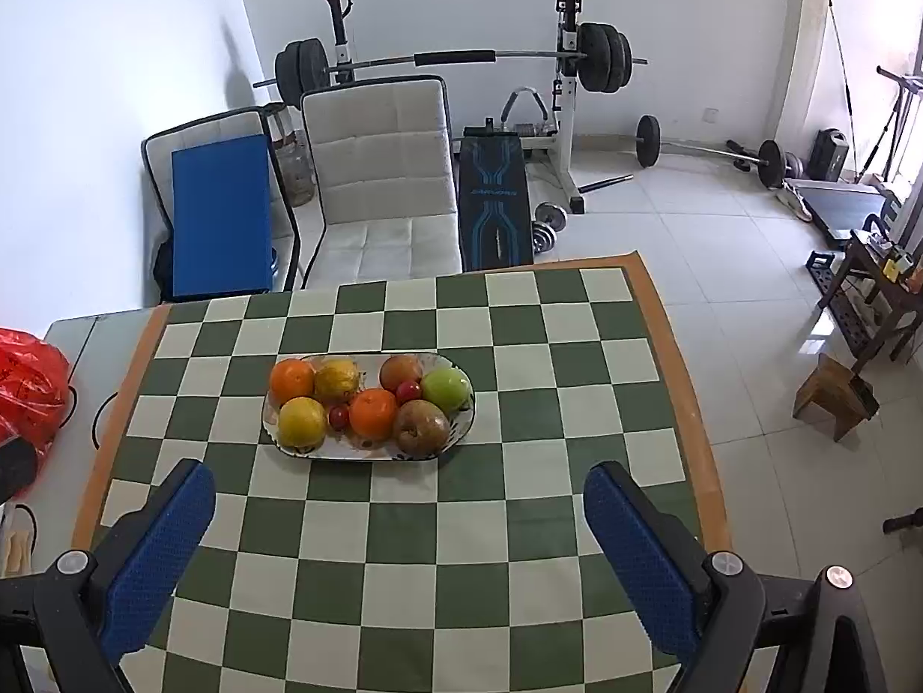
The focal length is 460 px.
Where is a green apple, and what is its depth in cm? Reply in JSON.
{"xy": [445, 387], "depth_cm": 54.3}
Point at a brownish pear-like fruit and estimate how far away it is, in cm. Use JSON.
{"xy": [421, 426], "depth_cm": 49.6}
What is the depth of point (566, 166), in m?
2.039
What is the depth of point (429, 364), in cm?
60.6
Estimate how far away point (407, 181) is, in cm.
125.2
